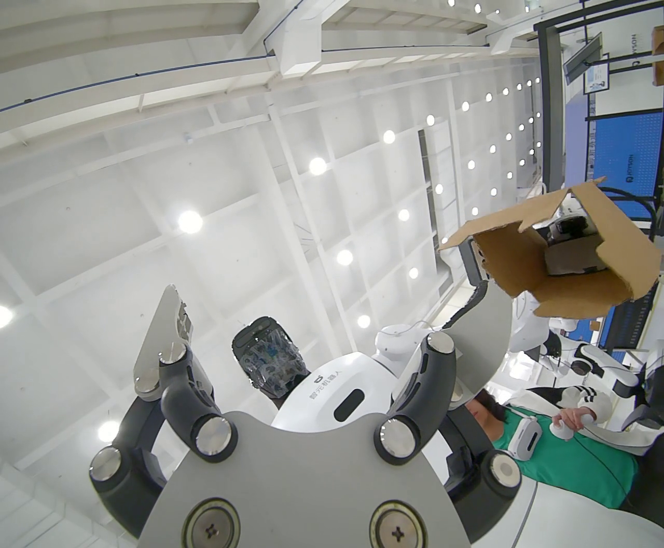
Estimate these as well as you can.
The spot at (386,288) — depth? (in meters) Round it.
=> The depth is 4.54 m.
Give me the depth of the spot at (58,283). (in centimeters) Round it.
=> Depth: 247 cm.
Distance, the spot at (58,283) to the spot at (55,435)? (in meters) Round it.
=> Best guess: 1.89 m.
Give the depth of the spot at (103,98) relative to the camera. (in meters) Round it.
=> Roughly 2.11 m from the viewpoint.
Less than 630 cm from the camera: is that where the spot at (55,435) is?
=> yes
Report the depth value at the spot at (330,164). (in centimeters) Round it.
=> Roughly 371 cm.
